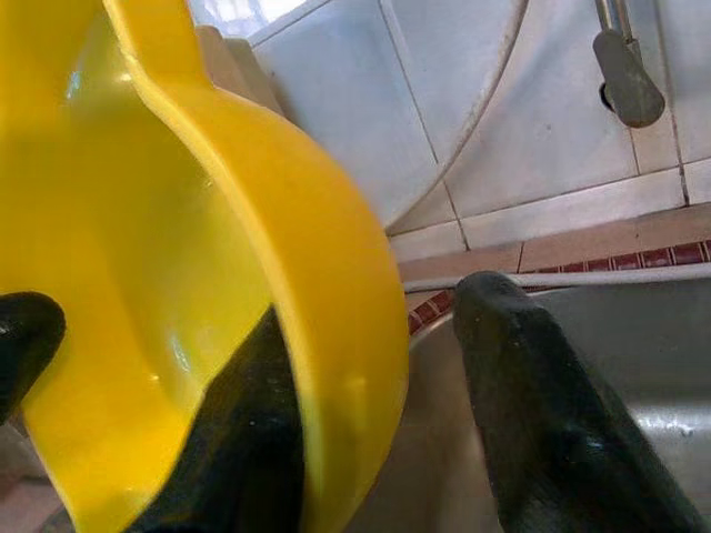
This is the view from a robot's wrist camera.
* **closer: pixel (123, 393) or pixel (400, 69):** Pixel (123, 393)
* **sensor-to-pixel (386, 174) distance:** 46.6 centimeters
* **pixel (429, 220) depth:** 47.2 centimeters
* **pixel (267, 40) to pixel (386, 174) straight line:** 17.9 centimeters
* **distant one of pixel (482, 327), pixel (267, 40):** Pixel (267, 40)
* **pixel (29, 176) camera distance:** 12.2 centimeters
